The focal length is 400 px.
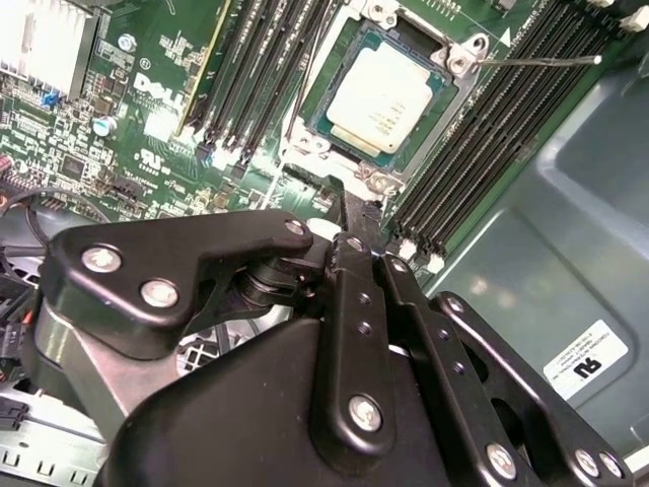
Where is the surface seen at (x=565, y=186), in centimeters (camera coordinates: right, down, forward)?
(11.8, -2.7, 19.4)

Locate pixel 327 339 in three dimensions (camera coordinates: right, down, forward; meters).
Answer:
(0.001, 0.019, 0.079)

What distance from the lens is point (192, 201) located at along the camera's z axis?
234 millimetres

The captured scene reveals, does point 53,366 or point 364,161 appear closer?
point 53,366

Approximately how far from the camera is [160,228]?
0.09 metres

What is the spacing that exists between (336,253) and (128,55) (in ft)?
0.52

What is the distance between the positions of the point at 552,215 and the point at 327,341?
160 mm

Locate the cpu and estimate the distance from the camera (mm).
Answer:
[380,95], 196 mm

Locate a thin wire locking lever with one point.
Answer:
(537,61)

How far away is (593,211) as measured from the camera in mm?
172

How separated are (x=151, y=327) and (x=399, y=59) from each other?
173 millimetres

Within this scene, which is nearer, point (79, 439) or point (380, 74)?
point (380, 74)

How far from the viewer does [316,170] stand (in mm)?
212

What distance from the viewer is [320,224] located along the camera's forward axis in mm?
146

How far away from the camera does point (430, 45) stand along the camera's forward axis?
0.19 metres

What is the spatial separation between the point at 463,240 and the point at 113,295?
0.22 metres

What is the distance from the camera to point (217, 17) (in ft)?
0.61

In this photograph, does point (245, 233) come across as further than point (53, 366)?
Yes

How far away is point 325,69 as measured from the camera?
0.645 ft
